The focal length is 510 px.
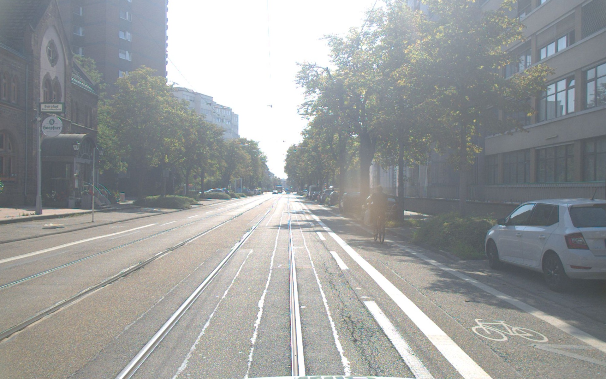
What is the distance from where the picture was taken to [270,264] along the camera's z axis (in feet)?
34.3

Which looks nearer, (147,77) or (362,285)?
(362,285)

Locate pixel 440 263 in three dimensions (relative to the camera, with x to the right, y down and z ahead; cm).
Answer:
(298, 165, 1142)

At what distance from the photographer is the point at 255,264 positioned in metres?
10.4

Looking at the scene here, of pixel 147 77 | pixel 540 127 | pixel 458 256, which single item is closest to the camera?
pixel 458 256

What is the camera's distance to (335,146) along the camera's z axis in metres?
48.7

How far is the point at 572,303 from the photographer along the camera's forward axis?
7.49 metres

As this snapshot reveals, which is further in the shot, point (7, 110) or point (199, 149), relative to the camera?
point (199, 149)

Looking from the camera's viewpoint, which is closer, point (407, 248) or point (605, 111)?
point (407, 248)

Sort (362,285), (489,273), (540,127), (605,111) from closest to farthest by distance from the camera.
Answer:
(362,285)
(489,273)
(605,111)
(540,127)

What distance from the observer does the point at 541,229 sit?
903cm

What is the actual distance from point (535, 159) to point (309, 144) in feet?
111

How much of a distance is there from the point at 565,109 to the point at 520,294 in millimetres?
29735

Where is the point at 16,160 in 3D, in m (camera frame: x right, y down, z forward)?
(-16.19, -1.36, 28.27)

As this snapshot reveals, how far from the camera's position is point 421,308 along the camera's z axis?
667cm

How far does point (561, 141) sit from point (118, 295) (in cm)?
3325

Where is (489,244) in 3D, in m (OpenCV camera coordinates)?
(4.03, 1.22, 11.30)

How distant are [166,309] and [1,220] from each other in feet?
53.7

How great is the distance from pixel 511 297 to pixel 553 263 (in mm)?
1344

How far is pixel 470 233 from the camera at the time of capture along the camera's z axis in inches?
526

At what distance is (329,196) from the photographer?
58650 mm

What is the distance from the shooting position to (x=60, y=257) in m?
11.2

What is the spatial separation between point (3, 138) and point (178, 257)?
2144cm
